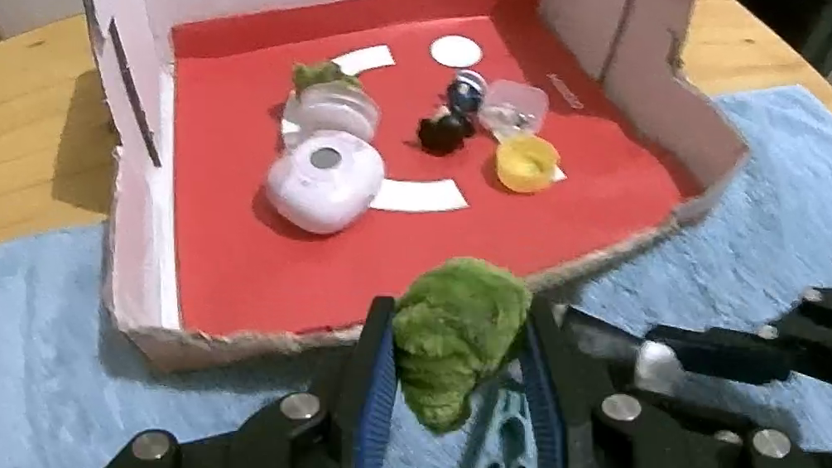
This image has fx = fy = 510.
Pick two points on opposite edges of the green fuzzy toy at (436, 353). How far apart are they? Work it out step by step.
Real size ≈ 3.6 cm
Endpoints: (405, 400), (496, 267)
Size in pixels = √((496 − 405)² + (400 − 267)²) = 161 px
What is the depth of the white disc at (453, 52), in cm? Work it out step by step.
Real size ≈ 3.4 cm
Endpoints: (430, 52), (482, 52)
Size in pixels = 482 − 430 = 52 px
Depth = focal length × real size ÷ size in pixels = 510 × 3.4 ÷ 52 = 33.3 cm
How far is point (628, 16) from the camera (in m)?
0.284
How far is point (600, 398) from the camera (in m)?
0.081
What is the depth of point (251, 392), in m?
0.169
